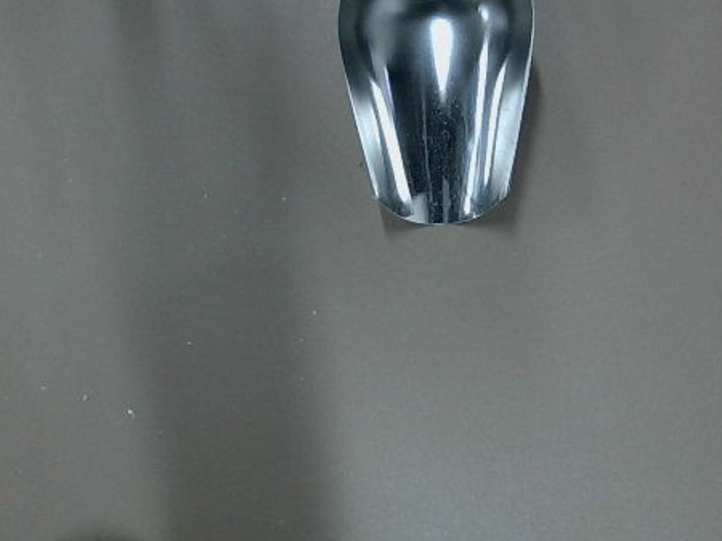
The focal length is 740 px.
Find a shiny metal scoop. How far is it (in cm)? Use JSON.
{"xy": [435, 20], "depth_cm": 36.5}
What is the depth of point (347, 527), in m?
0.390
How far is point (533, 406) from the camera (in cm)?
38.6
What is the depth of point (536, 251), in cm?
39.1
